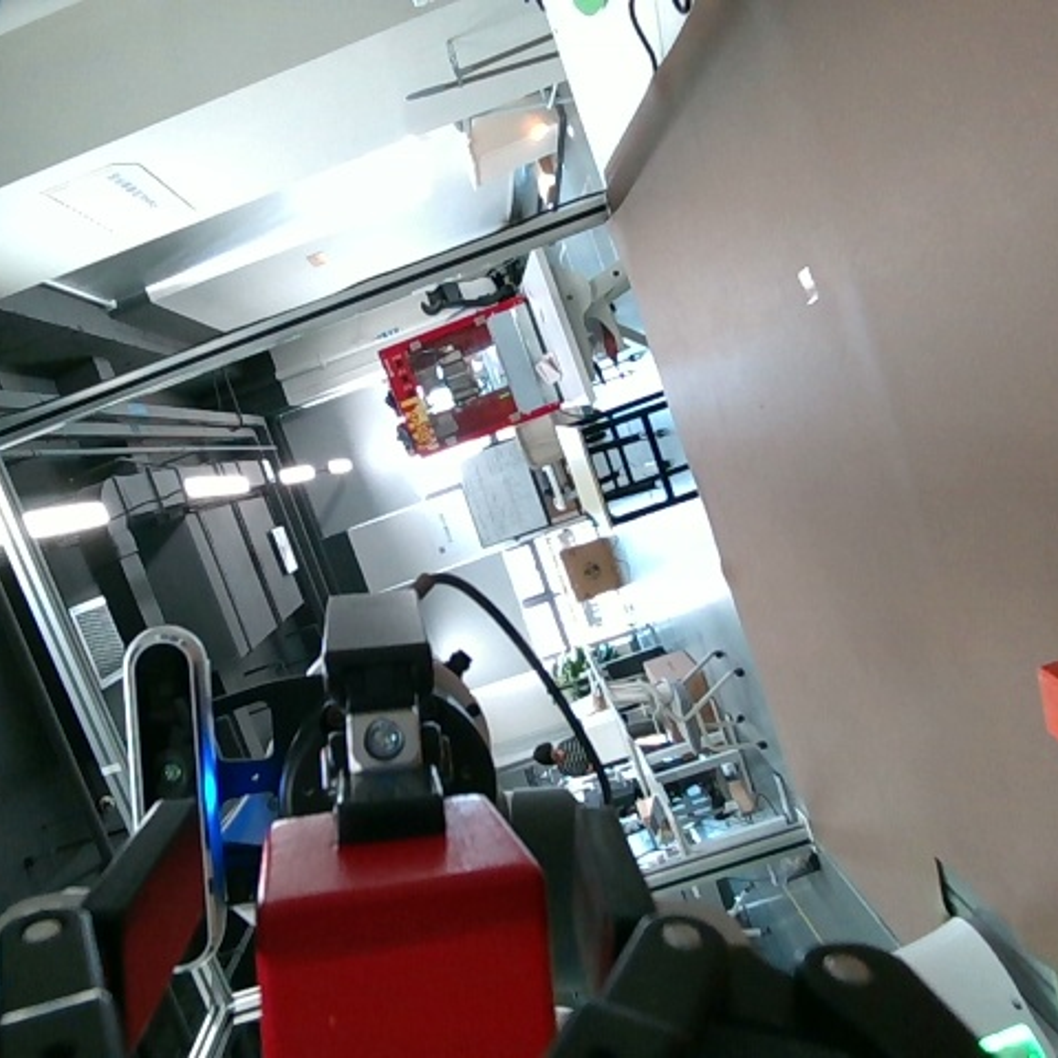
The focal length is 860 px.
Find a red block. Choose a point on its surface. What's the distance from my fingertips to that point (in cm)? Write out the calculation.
Where the fingertips would meet: pixel (392, 843), depth ≈ 16.4 cm
Red block: pixel (395, 946), depth ≈ 13.4 cm
Forward = object depth − fingertip depth = 13.4 − 16.4 = -3.0 cm
Right of the fingertips ≈ 0.2 cm
Down from the fingertips ≈ 0.6 cm
Total distance = √(forward² + right² + down²) = √((-3.0)² + 0.2² + 0.6²) = 3.1 cm
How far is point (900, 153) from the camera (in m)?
0.57
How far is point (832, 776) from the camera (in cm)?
131.0
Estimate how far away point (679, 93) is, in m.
0.95
